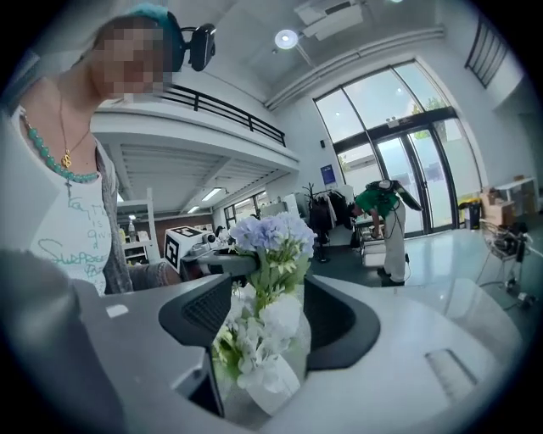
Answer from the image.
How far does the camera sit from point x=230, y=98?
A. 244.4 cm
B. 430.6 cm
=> A.
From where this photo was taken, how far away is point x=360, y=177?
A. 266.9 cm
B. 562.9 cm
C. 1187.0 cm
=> A.
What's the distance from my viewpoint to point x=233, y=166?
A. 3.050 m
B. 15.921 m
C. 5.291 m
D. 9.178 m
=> A.
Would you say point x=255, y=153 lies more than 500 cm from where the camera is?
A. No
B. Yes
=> A.
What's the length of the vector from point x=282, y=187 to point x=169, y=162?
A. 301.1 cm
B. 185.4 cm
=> A.
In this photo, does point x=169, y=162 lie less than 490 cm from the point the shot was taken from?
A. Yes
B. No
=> A.
